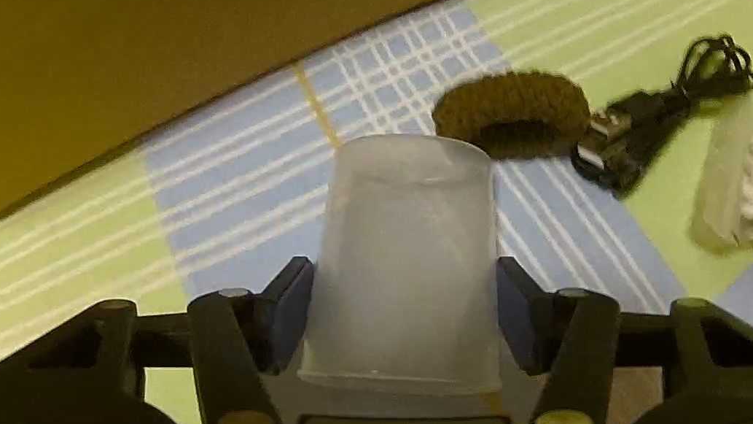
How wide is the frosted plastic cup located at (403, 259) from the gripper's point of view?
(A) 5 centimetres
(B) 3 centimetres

(A) 5 centimetres

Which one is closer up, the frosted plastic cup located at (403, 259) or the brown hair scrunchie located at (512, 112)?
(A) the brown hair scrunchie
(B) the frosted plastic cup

(B) the frosted plastic cup

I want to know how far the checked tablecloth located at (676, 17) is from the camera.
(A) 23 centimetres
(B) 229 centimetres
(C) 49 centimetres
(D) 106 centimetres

(A) 23 centimetres

